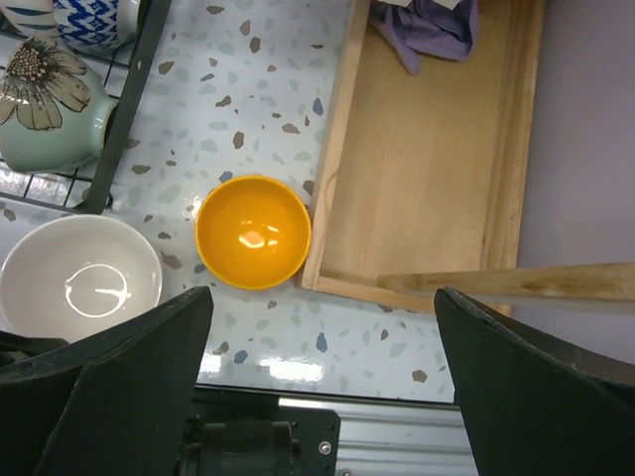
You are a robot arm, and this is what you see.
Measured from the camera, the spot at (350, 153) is 46.1 centimetres away.
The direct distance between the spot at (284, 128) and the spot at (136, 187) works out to 17.5 centimetres.
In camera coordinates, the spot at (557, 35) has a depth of 46.7 centimetres.
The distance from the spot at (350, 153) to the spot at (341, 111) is 5.9 centimetres.
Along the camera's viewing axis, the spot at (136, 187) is 41.3 centimetres out.
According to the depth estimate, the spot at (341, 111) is 41.4 centimetres from the camera.
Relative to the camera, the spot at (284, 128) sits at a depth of 45.3 centimetres.
